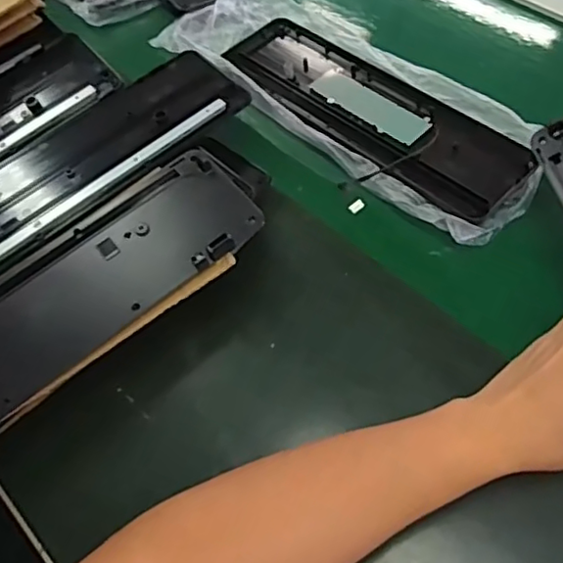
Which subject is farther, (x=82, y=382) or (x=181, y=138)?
(x=181, y=138)

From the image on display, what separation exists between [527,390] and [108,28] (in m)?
0.65

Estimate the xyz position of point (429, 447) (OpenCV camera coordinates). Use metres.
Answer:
(0.095, 0.106, 0.396)

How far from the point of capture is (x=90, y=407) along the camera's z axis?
498mm

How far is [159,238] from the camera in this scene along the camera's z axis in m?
0.51

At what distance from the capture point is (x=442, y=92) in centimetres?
63.6

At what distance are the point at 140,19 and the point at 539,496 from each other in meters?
0.69

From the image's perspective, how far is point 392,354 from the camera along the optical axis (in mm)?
488

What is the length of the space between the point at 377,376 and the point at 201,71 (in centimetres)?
34.5

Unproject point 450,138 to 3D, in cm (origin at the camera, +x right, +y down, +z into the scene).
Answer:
(16.9, -14.3, 60.2)

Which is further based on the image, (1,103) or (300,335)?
(1,103)

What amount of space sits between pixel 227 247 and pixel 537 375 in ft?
0.80

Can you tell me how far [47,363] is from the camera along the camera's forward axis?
46.3cm

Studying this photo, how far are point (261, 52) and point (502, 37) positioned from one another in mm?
281

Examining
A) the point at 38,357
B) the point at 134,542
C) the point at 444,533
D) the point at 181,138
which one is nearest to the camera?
the point at 134,542

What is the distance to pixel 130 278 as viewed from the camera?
48.9 cm

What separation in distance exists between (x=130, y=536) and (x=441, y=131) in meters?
0.45

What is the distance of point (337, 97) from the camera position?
652mm

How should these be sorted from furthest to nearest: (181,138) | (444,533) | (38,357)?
(181,138) > (38,357) > (444,533)

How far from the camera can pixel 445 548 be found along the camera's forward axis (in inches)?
16.36

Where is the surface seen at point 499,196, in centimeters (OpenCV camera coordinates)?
(20.5, -8.0, 56.6)

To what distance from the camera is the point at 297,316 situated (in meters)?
0.52
